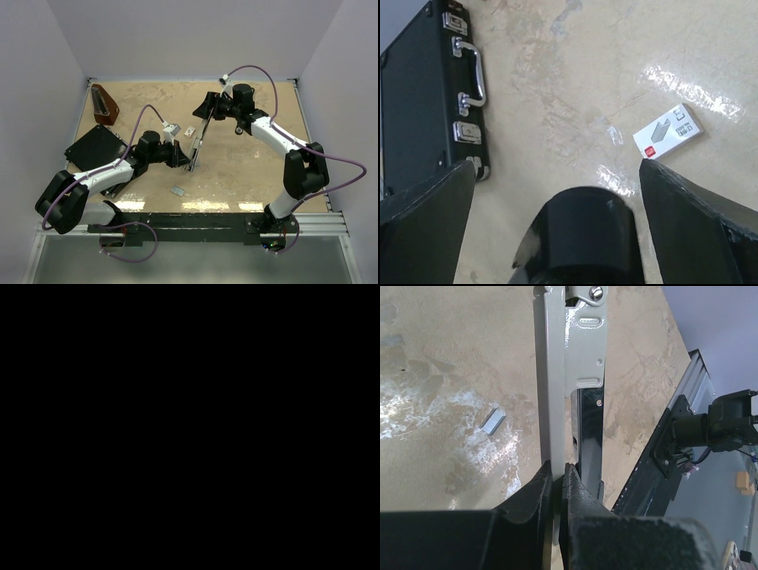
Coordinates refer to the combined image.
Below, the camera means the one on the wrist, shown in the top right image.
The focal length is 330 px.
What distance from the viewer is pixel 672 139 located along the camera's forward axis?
0.945 feet

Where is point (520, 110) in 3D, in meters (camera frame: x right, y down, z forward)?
(-0.064, -0.042, 0.434)

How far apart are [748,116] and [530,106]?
249 millimetres

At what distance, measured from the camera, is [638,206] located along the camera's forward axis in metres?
0.318

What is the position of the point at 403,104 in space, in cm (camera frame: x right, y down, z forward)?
(-26.4, -6.0, 51.6)

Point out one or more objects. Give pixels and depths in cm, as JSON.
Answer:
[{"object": "small white box", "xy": [668, 133], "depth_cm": 29.1}]

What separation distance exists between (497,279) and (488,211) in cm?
8.7

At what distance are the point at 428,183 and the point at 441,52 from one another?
0.408 metres

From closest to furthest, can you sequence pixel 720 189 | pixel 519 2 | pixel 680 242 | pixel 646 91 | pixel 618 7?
pixel 680 242
pixel 720 189
pixel 646 91
pixel 618 7
pixel 519 2

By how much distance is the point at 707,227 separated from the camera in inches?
3.33

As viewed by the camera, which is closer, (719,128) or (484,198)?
(719,128)

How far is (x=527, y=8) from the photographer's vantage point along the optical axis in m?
0.447

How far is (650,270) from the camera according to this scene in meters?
0.305

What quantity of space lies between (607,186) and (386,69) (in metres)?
0.467

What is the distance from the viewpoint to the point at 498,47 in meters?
0.478

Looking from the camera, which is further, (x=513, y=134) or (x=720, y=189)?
(x=513, y=134)

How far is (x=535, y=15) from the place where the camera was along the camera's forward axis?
43.5cm

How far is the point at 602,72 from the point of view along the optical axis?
359mm
